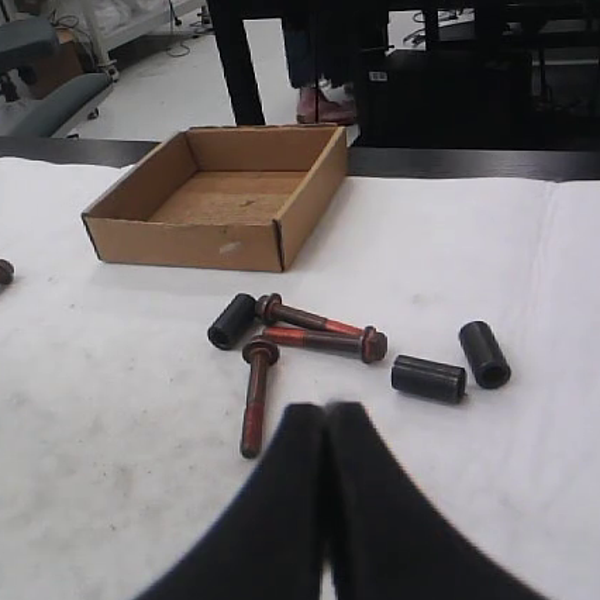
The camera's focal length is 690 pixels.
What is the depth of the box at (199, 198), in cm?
51.2
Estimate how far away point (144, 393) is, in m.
0.380
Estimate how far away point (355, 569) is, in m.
0.072
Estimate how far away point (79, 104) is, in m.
1.159
